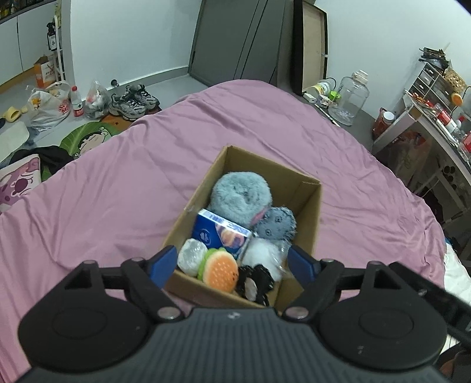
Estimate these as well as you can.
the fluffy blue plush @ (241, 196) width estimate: 0.074 m
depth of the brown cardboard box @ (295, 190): 0.318 m
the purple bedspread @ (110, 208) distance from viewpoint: 0.302 m
